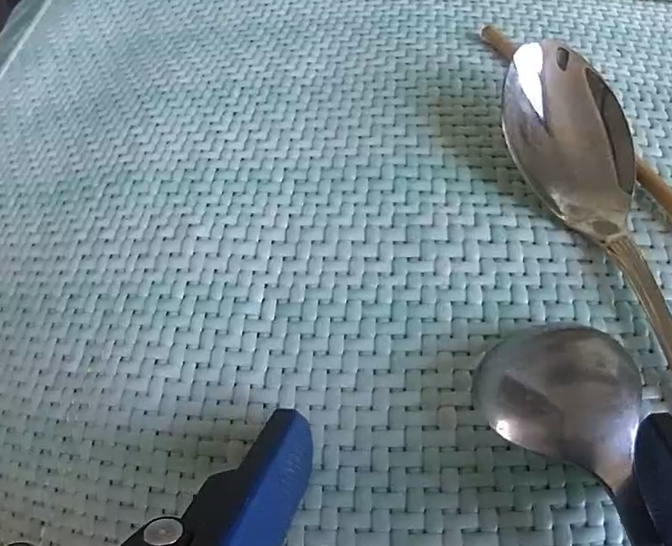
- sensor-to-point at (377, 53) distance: 0.20 m
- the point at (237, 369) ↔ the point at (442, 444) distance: 0.06 m
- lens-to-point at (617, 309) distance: 0.13 m
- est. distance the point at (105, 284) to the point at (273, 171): 0.06 m
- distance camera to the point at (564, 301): 0.13 m
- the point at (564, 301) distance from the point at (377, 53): 0.12 m
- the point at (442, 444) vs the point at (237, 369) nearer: the point at (442, 444)
